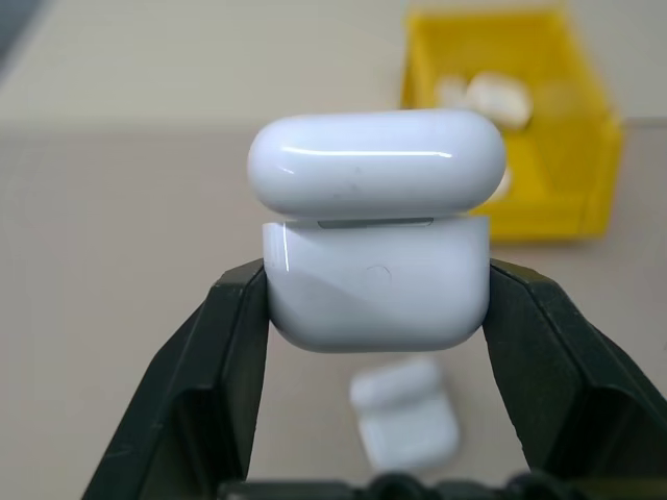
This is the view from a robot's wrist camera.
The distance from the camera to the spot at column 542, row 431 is 6.7 centimeters.
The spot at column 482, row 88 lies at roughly 30.9 centimeters from the camera.
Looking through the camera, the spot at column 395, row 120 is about 7.8 centimeters away.
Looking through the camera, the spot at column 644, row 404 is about 5.7 centimeters away.
